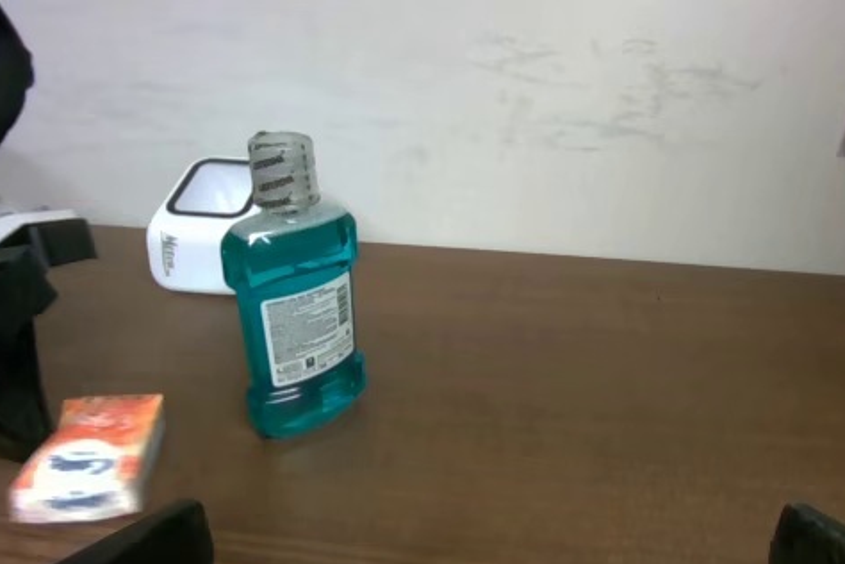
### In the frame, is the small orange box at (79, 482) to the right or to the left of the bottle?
Left.

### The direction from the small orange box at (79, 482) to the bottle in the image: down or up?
Up.

